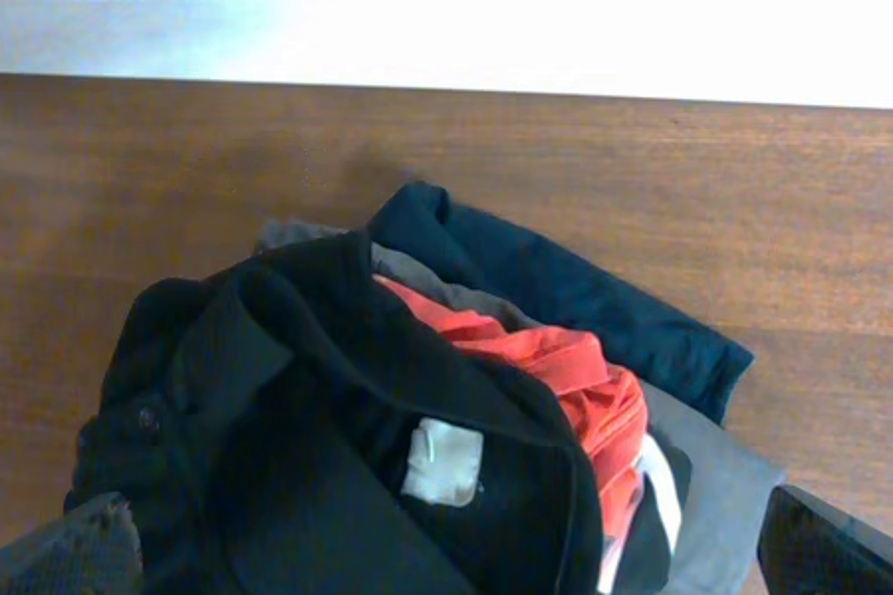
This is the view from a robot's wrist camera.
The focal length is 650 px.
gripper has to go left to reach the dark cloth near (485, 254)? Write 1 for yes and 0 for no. 0
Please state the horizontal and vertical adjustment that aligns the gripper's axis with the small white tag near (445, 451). In the tool frame, pointing the fingers straight at the small white tag near (445, 451) calls for a shift of 0.1 inches to the left and 3.2 inches down.
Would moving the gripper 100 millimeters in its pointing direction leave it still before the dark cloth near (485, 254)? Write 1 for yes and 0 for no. 1
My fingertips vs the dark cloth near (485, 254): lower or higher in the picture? The fingertips are lower in the picture.
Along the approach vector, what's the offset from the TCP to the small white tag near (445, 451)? The small white tag near (445, 451) is 4.5 inches ahead.
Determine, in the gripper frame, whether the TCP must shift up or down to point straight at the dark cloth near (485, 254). In the gripper's frame, the vertical direction toward the dark cloth near (485, 254) is down.
